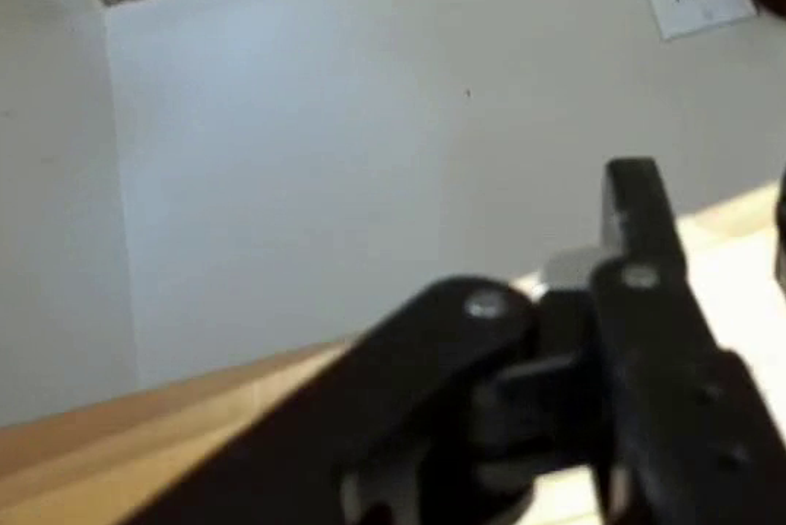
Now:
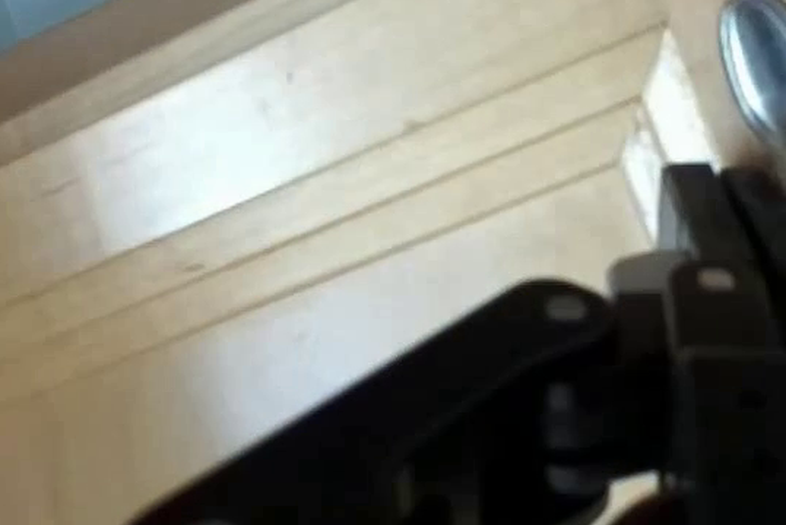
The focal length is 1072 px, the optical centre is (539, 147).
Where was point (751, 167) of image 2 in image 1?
moved
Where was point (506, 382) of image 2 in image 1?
on the gripper
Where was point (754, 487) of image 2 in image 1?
on the gripper
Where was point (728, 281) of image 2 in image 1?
on the gripper
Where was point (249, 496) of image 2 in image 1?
on the gripper
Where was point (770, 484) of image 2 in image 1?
on the gripper
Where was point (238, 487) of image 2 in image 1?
on the gripper
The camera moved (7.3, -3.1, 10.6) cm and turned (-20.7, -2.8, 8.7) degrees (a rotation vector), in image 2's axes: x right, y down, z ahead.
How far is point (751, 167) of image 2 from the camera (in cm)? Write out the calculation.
In image 1: it moved, so can't triangulate
Depth by eye ~ 17.5 cm
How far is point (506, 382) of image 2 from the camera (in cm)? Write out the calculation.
In image 1: it moves with the camera, so can't triangulate
Depth by eye ~ 10.8 cm
